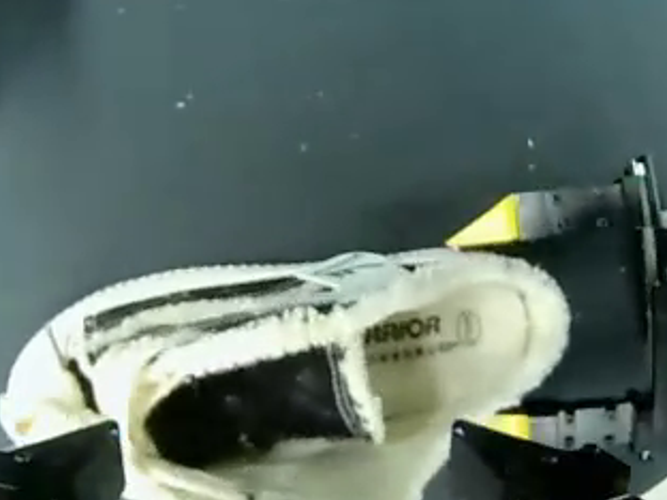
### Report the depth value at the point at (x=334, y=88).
0.232m

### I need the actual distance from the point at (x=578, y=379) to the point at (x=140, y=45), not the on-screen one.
0.318m

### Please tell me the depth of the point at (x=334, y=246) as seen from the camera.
0.225m

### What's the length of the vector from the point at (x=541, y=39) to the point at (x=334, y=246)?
0.190m

